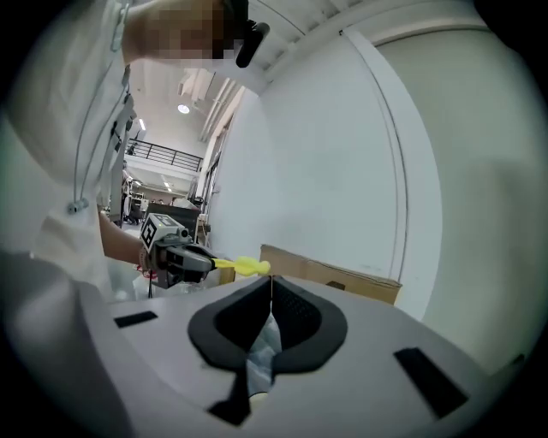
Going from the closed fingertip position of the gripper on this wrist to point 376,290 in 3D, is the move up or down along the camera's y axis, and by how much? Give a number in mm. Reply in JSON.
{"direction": "down", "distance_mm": 147}

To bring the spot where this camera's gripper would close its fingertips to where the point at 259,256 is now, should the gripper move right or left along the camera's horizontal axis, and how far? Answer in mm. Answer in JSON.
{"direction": "left", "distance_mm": 80}

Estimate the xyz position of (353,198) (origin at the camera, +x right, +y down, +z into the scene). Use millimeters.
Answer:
(271, -56, 397)

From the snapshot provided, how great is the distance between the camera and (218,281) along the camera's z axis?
1.05m

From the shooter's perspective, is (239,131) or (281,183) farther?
(239,131)

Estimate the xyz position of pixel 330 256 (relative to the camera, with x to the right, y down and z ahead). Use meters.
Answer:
(0.203, 0.145, 0.423)

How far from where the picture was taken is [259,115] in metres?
1.17

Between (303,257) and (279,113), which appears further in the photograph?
(279,113)

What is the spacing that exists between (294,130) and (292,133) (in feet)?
0.06

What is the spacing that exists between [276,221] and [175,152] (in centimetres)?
689.0

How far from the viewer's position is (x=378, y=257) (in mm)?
307

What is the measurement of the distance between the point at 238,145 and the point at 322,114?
123.0cm

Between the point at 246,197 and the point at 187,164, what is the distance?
20.689 ft

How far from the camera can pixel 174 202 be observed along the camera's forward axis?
105.9 cm

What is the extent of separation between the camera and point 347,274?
0.34 m

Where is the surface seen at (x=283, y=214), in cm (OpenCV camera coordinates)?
(5.2, -0.5, 64.9)

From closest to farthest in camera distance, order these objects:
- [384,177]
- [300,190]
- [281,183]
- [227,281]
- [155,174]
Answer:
1. [384,177]
2. [300,190]
3. [281,183]
4. [227,281]
5. [155,174]

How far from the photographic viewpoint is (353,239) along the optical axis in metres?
0.38

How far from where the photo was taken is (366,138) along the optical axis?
37.1 centimetres

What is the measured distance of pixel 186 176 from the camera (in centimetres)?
541.2

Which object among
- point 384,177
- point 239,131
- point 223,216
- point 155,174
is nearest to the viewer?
point 384,177

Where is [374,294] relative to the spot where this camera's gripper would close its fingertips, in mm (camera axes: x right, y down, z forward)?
(277, 159, 153)

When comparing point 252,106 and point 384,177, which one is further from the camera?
point 252,106

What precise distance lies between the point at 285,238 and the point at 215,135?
20.980ft

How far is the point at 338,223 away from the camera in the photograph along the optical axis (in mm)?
424

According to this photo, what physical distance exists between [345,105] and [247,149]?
0.99 metres

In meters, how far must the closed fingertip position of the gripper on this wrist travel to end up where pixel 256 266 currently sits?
0.09
